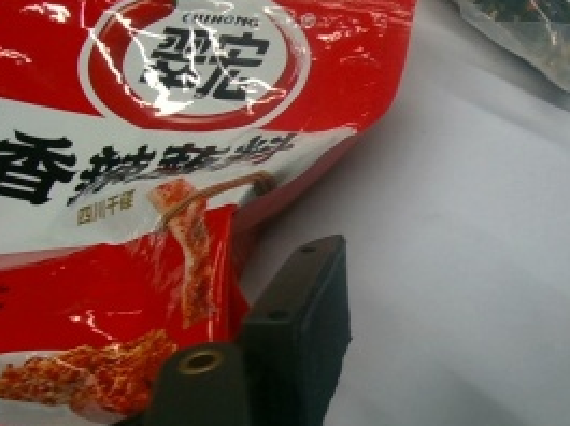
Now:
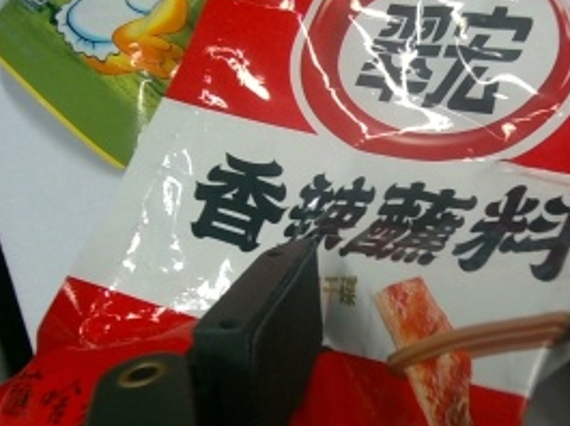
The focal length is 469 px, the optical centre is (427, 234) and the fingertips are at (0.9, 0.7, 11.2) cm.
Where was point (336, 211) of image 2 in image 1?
[123, 169]
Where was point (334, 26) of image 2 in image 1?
[118, 40]
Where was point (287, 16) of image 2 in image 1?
[74, 29]
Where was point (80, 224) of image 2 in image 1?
out of view
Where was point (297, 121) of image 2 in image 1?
[86, 108]
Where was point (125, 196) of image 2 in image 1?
out of view
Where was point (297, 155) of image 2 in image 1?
[87, 133]
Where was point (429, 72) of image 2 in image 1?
[197, 73]
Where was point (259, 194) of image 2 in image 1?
[49, 162]
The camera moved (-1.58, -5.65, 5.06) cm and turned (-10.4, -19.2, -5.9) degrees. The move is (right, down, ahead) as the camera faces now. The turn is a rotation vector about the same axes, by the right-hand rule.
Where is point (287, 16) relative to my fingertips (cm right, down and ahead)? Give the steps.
Same point in image 1: (74, 29)
Lens distortion: small
Without the rotation = (74, 29) rotated by (10.4, 19.2, 5.9) degrees = (279, -63)
Disparity in y = -63 − 16 = -79 px
Pixels from centre = -63 − 234 = -297 px
Depth = (focal length × move down − pixels from centre × move ahead) ÷ disparity = (469 × (-5.65) − (-297) × 5.06) ÷ (-79) = (-2649.85 − (-1502.82)) ÷ (-79) = -1147.03 ÷ (-79) = 14.5 cm
Right of the camera = (x − centre x) × depth ÷ focal length = (287 − 427) × 14.5 ÷ 469 = -4.3 cm
Down from the camera = (y − centre y) × depth ÷ focal length = (16 − 234) × 14.5 ÷ 469 = -6.7 cm
From the fingertips = (right, down, depth) − fingertips = (-4.3, -6.7, 14.5) − (0.9, 0.7, 11.2) = (-5.2, -7.4, 3.3) cm
Between the fingers? no
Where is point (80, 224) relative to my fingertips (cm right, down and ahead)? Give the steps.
Same point in image 1: out of view, so can't triangulate
Depth ≈ 15.5 cm
Right of the camera = (x − centre x) × depth ÷ focal length = (80 − 427) × 15.5 ÷ 469 = -11.5 cm
Down from the camera = (y − centre y) × depth ÷ focal length = (224 − 234) × 15.5 ÷ 469 = -0.3 cm
From the fingertips = (right, down, depth) − fingertips = (-11.5, -0.3, 15.5) − (0.9, 0.7, 11.2) = (-12.4, -1.0, 4.3) cm
Between the fingers? no
